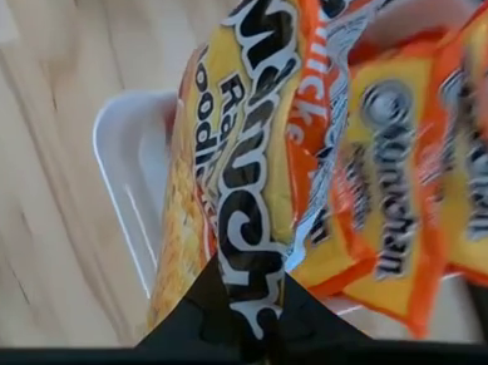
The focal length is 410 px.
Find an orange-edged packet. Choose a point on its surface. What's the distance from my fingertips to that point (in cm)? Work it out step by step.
Where the fingertips would meet: at (230, 266), depth ≈ 10.9 cm
Orange-edged packet: at (397, 123), depth ≈ 18.1 cm
Forward = object depth - fingertip depth = 18.1 - 10.9 = 7.2 cm
Right of the fingertips ≈ 8.2 cm
Down from the fingertips ≈ -5.2 cm
Distance = sqrt(forward^2 + right^2 + down^2) = sqrt(7.2^2 + 8.2^2 + (-5.2)^2) = 12.1 cm
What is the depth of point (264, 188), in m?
0.074
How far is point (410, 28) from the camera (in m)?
0.208
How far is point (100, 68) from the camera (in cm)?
27.8
